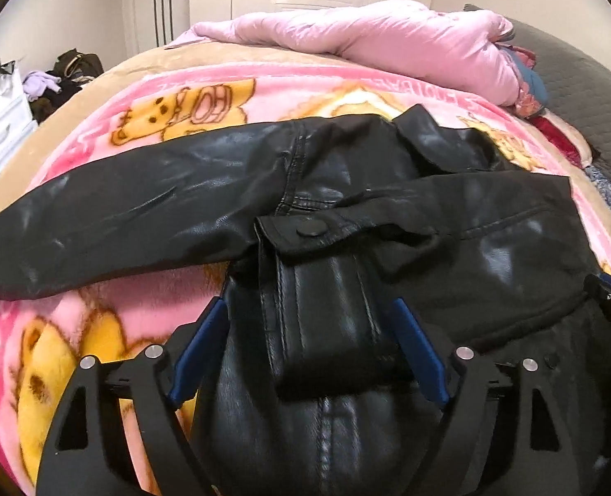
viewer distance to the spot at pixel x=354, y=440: 9.4 centimetres
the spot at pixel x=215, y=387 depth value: 10.0 centimetres
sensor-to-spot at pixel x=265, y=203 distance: 16.0 centimetres
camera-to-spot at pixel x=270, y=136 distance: 21.4 centimetres
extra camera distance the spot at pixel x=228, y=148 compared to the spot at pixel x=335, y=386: 9.8 centimetres
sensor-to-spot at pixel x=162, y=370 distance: 6.5 centimetres
